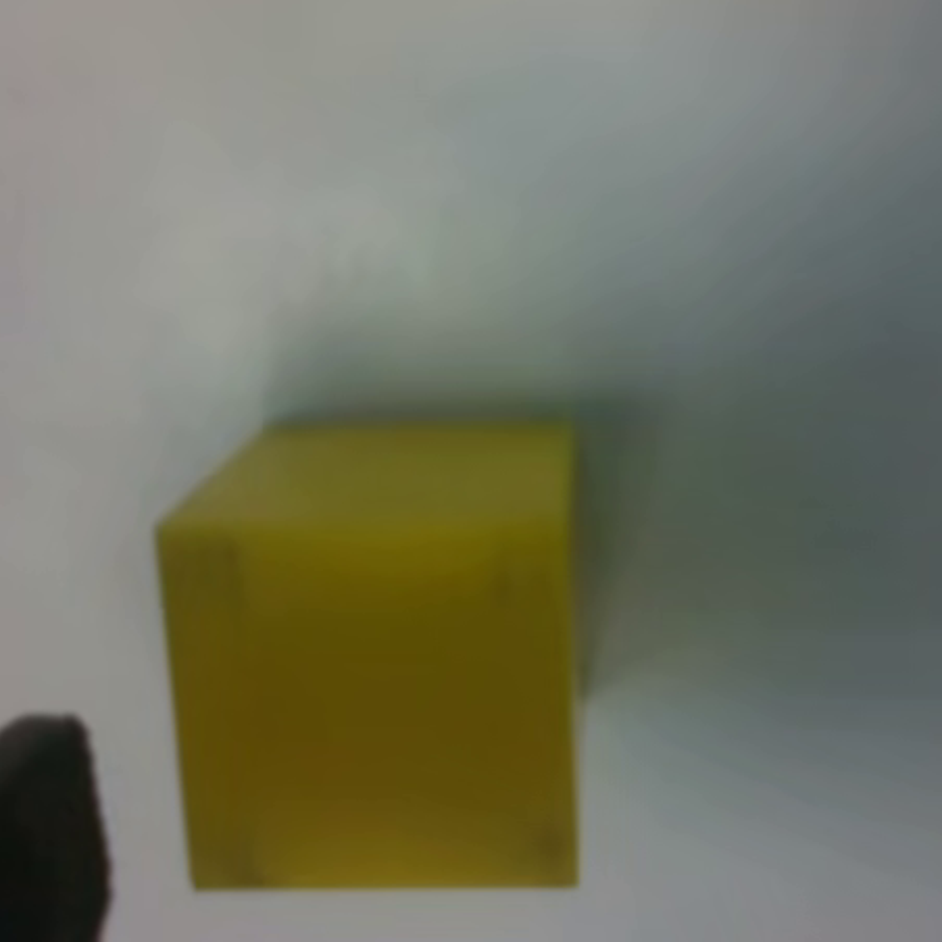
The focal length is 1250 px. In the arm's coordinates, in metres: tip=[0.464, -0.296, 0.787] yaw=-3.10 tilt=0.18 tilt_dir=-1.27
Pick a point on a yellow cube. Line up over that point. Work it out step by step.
Yellow cube: at (374, 659)
Spot straight below the gripper: (574, 756)
Gap right in the image ≈ -0.020 m
Gap up in the image ≈ 0.010 m
Image right, in the arm's axes = (cos(yaw), sin(yaw)) = (cos(-3.10), sin(-3.10)) = (-0.999, -0.042)
Image up, in the arm's axes = (-sin(yaw), cos(yaw)) = (0.042, -0.999)
Move = gap right * image right + gap up * image up = -0.020 * (-0.999, -0.042) + 0.010 * (0.042, -0.999) = (0.020, -0.009) m
Goal = tip + move = (0.464, -0.296) + (0.020, -0.009) = (0.484, -0.305) m
Distance to move = sqrt(0.020^2 + (-0.009)^2) = 0.022 m
Already lined up (within 0.02 m)? 0.022 >= 0.02, so no
